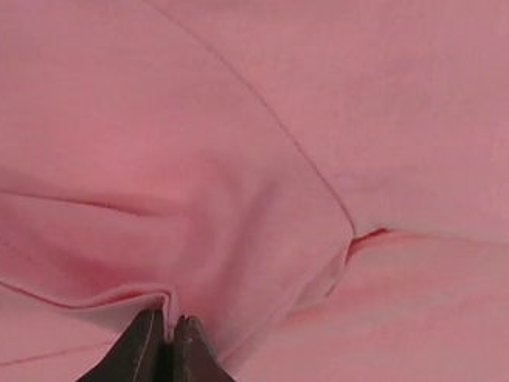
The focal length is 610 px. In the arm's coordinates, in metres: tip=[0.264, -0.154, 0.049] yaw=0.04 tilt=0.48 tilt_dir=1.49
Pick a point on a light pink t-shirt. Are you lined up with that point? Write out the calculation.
Light pink t-shirt: at (28, 97)
Spot straight below the gripper: (167, 280)
Error right in the image ≈ -0.036 m
Error up in the image ≈ 0.050 m
Image right, in the arm's axes = (cos(yaw), sin(yaw)) = (cos(0.04), sin(0.04)) = (0.999, 0.040)
Image up, in the arm's axes = (-sin(yaw), cos(yaw)) = (-0.040, 0.999)
Move = error right × image right + error up × image up = -0.036 × (0.999, 0.040) + 0.050 × (-0.040, 0.999) = (-0.038, 0.049) m
Goal = tip + move = (0.264, -0.154) + (-0.038, 0.049) = (0.226, -0.105) m
Distance to move = √((-0.038)² + 0.049²) = 0.062 m
Lined up (within 0.02 m)? 0.062 ≥ 0.02, so no
